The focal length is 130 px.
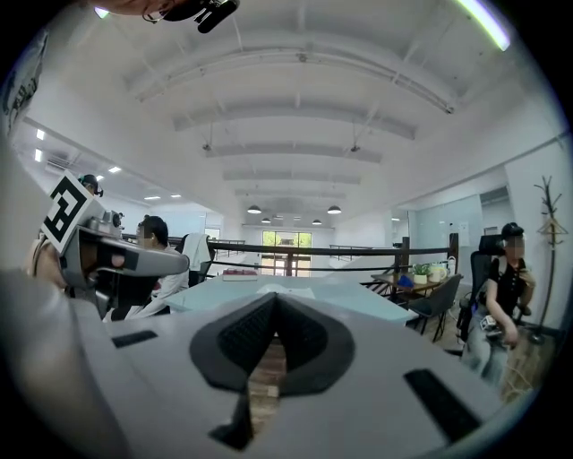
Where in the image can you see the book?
(281, 290)

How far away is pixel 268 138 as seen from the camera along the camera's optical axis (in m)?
3.369

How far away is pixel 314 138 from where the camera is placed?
10.736 feet

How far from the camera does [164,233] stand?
2.723 ft

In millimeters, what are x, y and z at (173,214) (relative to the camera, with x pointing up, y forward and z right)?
(620, 5204, -4921)

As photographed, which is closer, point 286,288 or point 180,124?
point 286,288

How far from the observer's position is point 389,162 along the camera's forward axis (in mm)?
3444

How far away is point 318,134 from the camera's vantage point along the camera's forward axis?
312.5 cm

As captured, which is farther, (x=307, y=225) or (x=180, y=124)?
(x=307, y=225)

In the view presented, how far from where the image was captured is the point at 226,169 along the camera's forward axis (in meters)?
4.942

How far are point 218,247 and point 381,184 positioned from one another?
515.7 cm

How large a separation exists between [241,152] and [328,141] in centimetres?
257.0

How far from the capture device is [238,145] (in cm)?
366.3

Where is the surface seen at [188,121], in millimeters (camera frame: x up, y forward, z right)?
(2458, 2258, -2133)

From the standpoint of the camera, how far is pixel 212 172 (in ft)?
14.760

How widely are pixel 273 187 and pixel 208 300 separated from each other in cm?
594.4

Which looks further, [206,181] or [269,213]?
[269,213]

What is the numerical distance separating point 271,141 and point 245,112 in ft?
4.240
